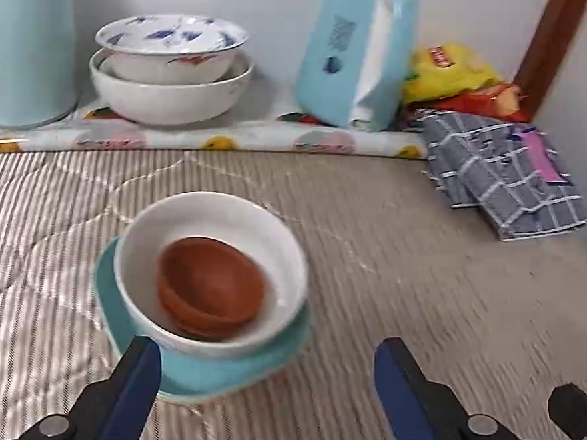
**Question:** Which of the image's two halves, left or right, should you print if you want the pale-blue jug out of the print?
**Answer:** right

**Question:** Is it false that the pale-blue jug sits left of the photo's centre?
**Answer:** no

